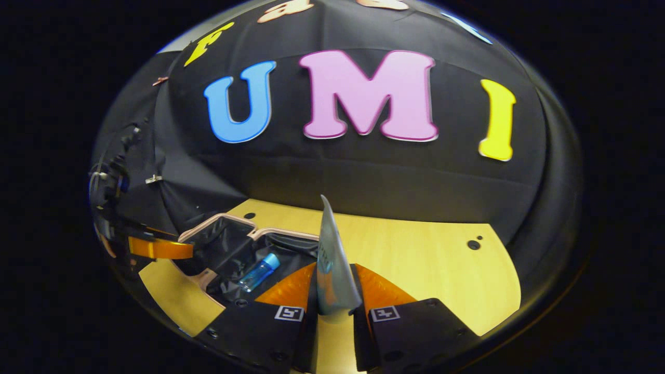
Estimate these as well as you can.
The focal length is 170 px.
From the lens, pixel x=218, y=222 is about 0.488 meters away.
The distance separating pixel x=192, y=162 and pixel x=465, y=139 is roughly 0.998 meters.
The estimated distance from pixel x=218, y=222 to pixel x=431, y=206 is 0.755 meters.
The camera is separated from pixel x=465, y=139 by 0.339 meters.
Looking through the camera, pixel x=336, y=191 is about 0.562 meters away.
The direct distance between pixel x=336, y=191 and pixel x=319, y=78 works out to 0.409 meters.
